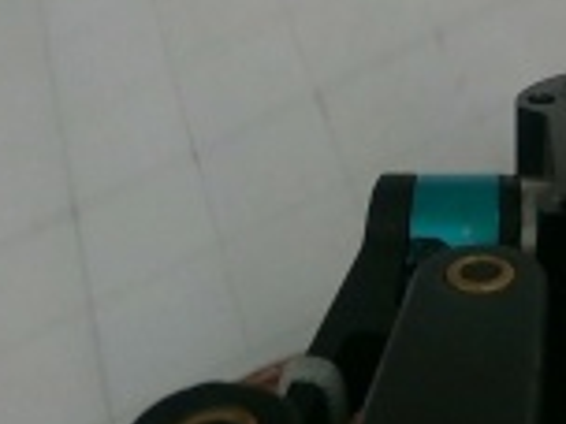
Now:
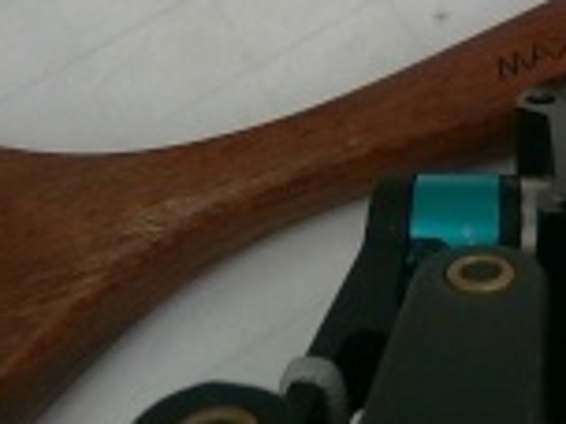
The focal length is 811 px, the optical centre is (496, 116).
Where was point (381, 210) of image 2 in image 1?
on the gripper
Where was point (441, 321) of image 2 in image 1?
on the gripper
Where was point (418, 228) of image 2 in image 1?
on the gripper
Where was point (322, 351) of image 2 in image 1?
on the gripper
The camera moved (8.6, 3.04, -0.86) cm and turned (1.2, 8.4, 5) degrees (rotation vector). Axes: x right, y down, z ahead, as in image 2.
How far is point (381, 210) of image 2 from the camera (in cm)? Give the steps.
In image 1: it moves with the camera, so can't triangulate
Depth by eye ≈ 8.4 cm
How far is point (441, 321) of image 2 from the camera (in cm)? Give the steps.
In image 1: it moves with the camera, so can't triangulate
Depth by eye ≈ 6.2 cm
